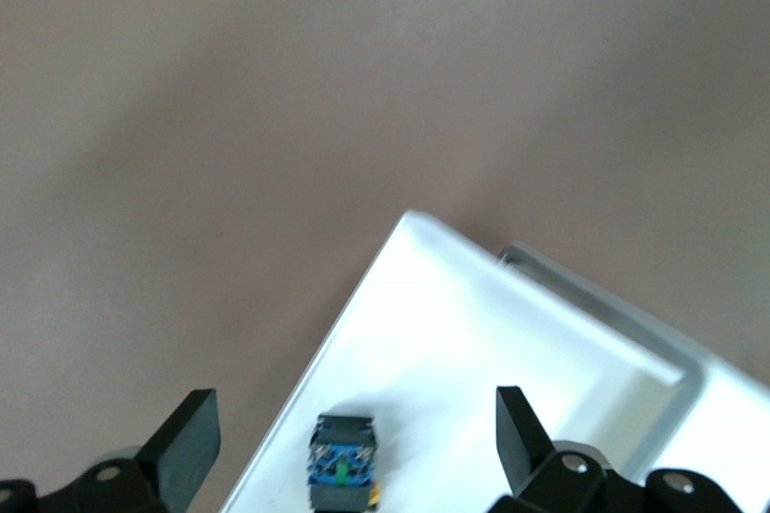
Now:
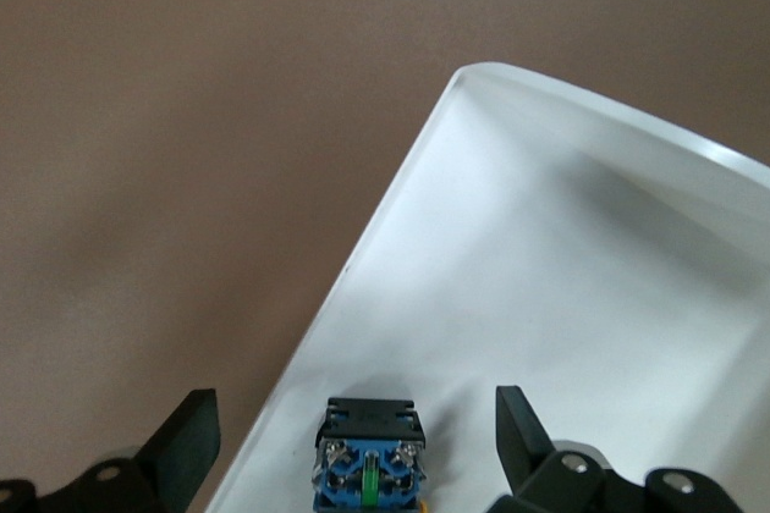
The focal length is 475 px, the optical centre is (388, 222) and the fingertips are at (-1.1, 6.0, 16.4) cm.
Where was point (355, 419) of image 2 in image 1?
[334, 431]
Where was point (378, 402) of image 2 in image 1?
[350, 419]
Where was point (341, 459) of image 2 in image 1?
[324, 456]
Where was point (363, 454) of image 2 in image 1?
[337, 454]
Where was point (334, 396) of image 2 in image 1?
[322, 413]
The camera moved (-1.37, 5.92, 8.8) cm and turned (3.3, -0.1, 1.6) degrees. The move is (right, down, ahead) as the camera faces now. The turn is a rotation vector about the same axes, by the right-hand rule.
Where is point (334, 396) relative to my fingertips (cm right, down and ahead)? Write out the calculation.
Match in image 1: (322, 413)
Lens distortion: small
Corrected for the turn = (322, 413) rotated by (-3.3, 0.1, -1.6) degrees = (327, 447)
Disparity in y = 447 - 396 = 51 px
Pixels from centre = 447 - 222 = 225 px
Depth = (focal length × move down - pixels from centre × move ahead) / disparity = (475 × 5.92 - 225 × 8.8) / 51 = (2812 - 1980) / 51 = 832 / 51 = 16.3 cm
Right of the camera = (x - centre x) × depth / focal length = (334 - 388) × 16.3 / 475 = -1.9 cm
Down from the camera = (y - centre y) × depth / focal length = (396 - 222) × 16.3 / 475 = 6.0 cm
From the fingertips = (right, down, depth) - fingertips = (-1.9, 6.0, 16.3) - (-1.1, 6.0, 16.4) = (-0.8, 0.0, -0.1) cm
Is that point where the fingertips would close? yes
